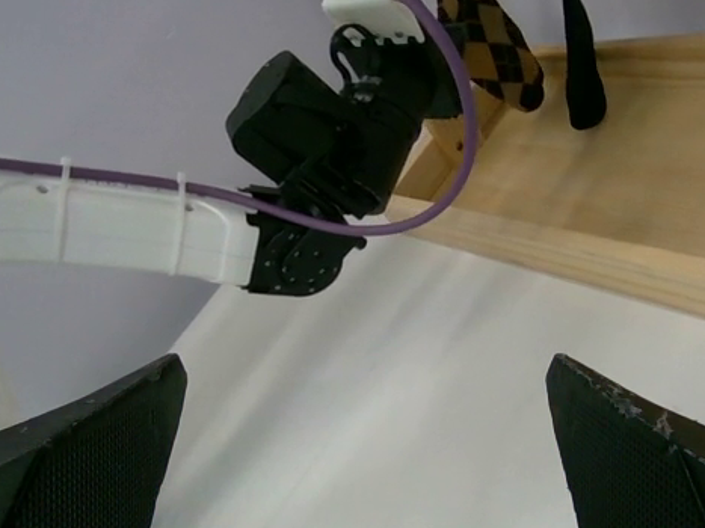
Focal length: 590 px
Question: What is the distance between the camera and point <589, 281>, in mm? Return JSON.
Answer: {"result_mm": 456}

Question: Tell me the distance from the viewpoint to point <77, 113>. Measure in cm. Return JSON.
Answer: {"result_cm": 76.3}

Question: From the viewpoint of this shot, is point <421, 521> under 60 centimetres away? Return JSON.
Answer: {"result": true}

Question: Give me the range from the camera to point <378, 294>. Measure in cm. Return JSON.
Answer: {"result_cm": 61.8}

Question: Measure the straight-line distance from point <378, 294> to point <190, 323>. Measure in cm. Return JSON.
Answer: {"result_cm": 32.4}

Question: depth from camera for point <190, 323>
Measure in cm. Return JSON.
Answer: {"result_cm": 82.0}

